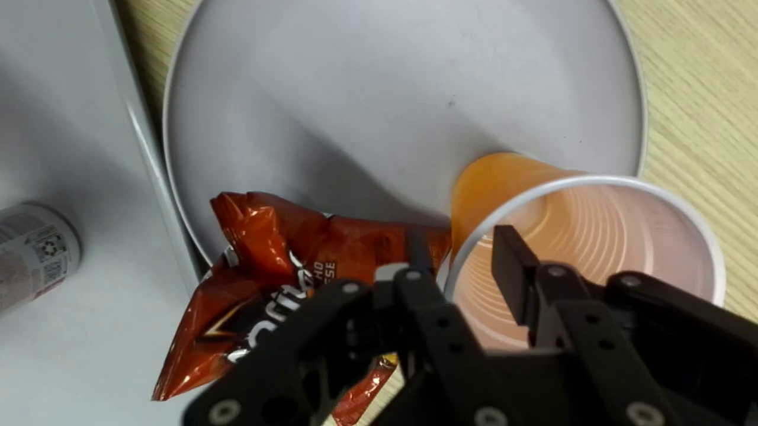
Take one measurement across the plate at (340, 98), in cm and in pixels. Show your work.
True size: about 25.9 cm
Edges: (164, 138), (636, 62)
Size in pixels = sqrt((636 - 164)^2 + (138 - 62)^2) = 478 px
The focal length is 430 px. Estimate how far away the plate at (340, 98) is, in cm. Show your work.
Depth = focal length * true size / size in pixels = 430 * 25.9 / 478 = 23.3 cm
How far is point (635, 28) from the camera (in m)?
0.228
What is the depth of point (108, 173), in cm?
26.9
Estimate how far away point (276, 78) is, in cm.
24.4
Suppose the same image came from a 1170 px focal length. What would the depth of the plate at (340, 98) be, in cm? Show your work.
Depth = focal length * true size / size in pixels = 1170 * 25.9 / 478 = 63.4 cm
